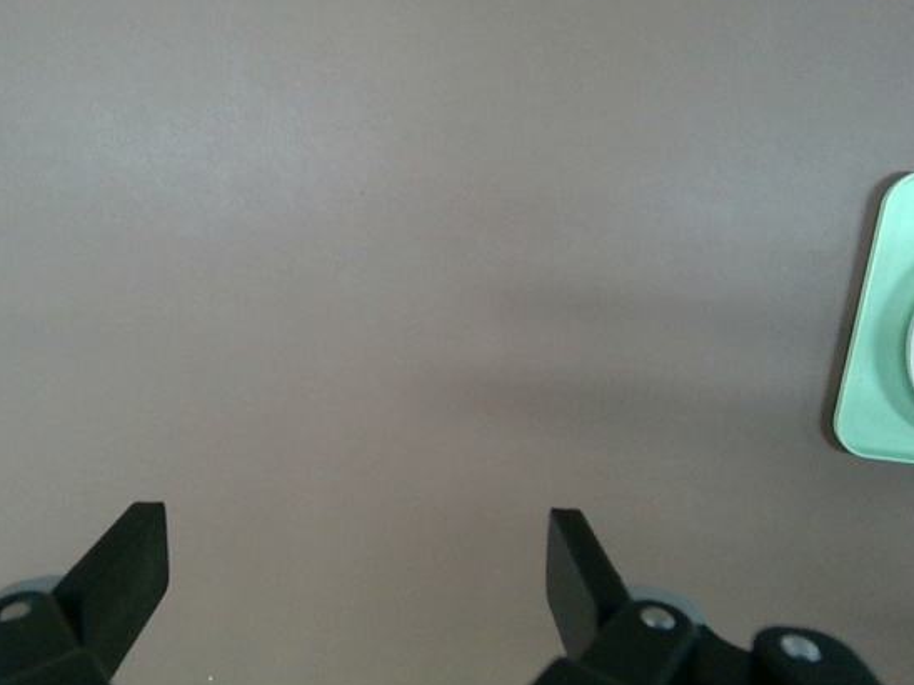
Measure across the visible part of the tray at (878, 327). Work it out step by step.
Actual size ≈ 23.2 cm
Edges: (878, 209), (878, 459)
Size in pixels = 459 - 209 = 250 px
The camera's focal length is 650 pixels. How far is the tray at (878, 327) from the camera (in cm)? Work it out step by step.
Distance = focal length · actual size / size in pixels = 650 · 23.2 / 250 = 60.3 cm
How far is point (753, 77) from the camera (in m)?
0.567
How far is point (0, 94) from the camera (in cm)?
58.0
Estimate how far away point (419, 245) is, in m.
0.591
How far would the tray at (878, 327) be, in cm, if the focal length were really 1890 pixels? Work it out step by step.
Distance = focal length · actual size / size in pixels = 1890 · 23.2 / 250 = 175.4 cm
